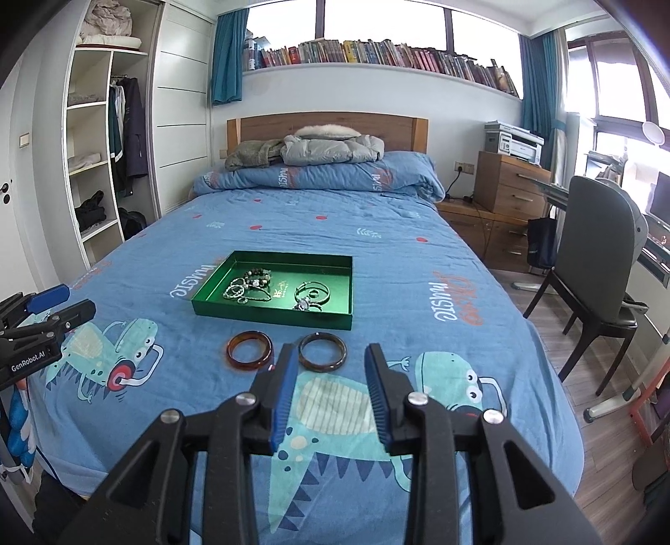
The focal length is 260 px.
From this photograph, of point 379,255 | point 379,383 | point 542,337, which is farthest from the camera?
point 542,337

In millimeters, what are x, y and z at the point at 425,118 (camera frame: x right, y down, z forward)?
(700, -1223, 1554)

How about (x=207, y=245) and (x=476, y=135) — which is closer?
(x=207, y=245)

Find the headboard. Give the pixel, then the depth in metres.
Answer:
[325, 118], 1.621 metres

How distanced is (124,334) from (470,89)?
7.843 feet

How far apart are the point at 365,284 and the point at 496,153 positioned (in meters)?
1.63

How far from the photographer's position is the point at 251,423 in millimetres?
70

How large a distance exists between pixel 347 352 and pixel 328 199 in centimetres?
99.1

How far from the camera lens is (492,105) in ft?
4.51

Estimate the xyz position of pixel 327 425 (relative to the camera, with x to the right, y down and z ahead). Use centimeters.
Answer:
(-0.6, 17.9, 28.6)

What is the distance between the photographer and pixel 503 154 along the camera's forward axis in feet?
4.27

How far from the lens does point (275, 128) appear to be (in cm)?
169.3

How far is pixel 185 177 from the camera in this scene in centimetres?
162.9

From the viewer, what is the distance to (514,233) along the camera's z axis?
1506 millimetres

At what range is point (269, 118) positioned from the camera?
1656mm

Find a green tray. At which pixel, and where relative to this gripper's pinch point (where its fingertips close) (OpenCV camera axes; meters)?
(268,312), offset (-0.109, 0.016, 0.297)

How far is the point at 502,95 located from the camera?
4.272 ft

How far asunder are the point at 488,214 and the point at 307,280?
1.53 meters

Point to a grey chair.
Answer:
[595, 260]

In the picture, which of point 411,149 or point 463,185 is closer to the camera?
point 411,149
